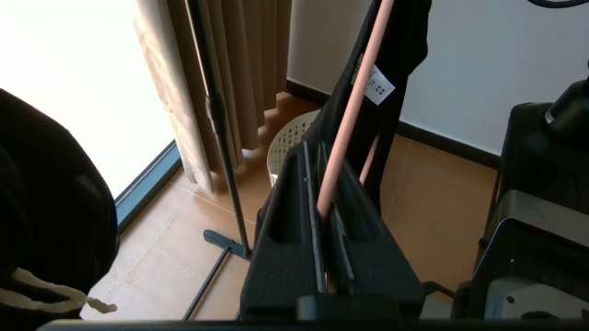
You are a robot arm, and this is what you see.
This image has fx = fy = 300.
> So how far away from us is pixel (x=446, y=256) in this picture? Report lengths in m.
The depth of pixel (x=446, y=256) is 1.262 m.
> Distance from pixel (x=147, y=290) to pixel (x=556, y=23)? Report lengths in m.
The actual distance between pixel (x=556, y=23) and pixel (x=147, y=290) is close to 1.781 m.
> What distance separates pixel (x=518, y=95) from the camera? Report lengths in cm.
The estimated depth of pixel (x=518, y=95) from the camera is 126.1 cm.
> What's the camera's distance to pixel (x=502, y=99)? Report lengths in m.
The z-distance from the camera to pixel (x=502, y=99) is 1.307 m.
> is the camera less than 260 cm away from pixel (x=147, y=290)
Yep
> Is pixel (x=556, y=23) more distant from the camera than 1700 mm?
Nope
